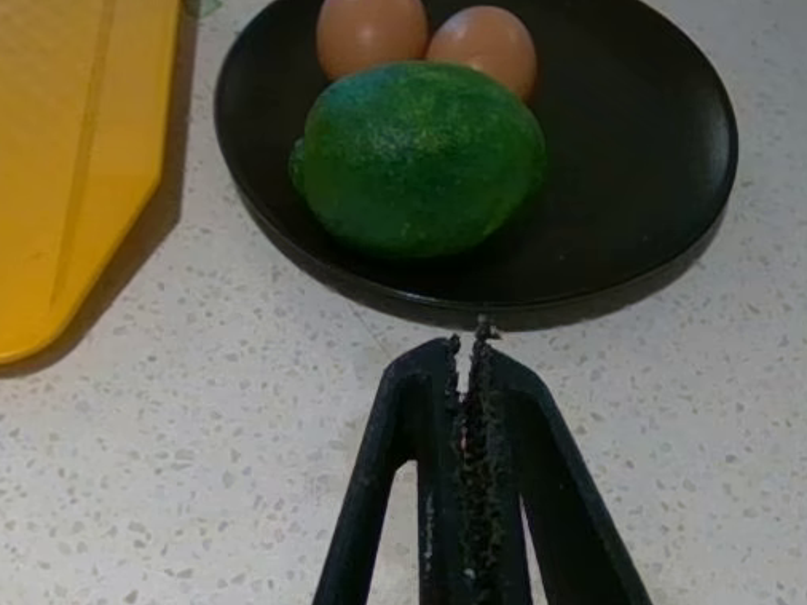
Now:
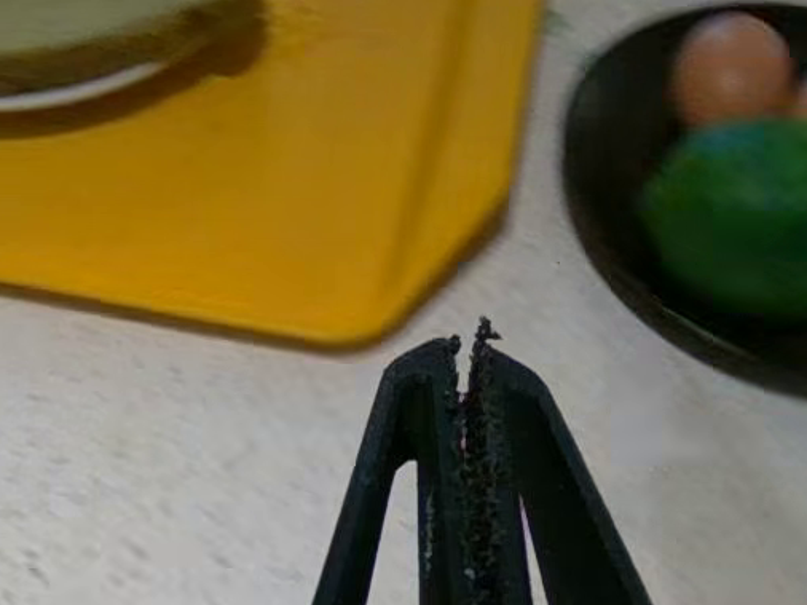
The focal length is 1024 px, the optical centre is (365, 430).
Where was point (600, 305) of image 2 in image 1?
[278, 275]
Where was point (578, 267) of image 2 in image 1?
[255, 242]
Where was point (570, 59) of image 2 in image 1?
[225, 37]
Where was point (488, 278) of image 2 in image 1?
[165, 269]
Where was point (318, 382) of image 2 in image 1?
out of view
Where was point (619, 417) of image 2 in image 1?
[308, 381]
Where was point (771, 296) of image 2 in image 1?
[422, 236]
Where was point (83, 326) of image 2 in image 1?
out of view
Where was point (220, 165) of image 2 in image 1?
out of view
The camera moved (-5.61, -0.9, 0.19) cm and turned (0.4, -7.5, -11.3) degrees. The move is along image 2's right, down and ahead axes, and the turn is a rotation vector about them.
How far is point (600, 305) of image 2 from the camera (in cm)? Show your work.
In image 1: (278, 275)
Lens distortion: small
With the camera's turn undone = (278, 275) rotated by (-0.4, 7.5, 11.3) degrees = (443, 282)
Shift in x = 443 - 600 = -157 px
Pixels from centre = 443 - 365 = 78 px
Depth = (focal length · move right - pixels from centre · move ahead) / shift = (1024 · (-5.61) - 78 · 0.19) / (-157) = (-5744.64 - 14.82) / (-157) = -5759.46 / (-157) = 36.7 cm
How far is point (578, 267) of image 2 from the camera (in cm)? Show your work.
In image 1: (255, 242)
Lens distortion: small
With the camera's turn undone = (255, 242) rotated by (-0.4, 7.5, 11.3) degrees = (427, 245)
Shift in x = 427 - 578 = -151 px
Pixels from centre = 427 - 365 = 62 px
Depth = (focal length · move right - pixels from centre · move ahead) / shift = (1024 · (-5.61) - 62 · 0.19) / (-151) = (-5744.64 - 11.78) / (-151) = -5756.42 / (-151) = 38.1 cm
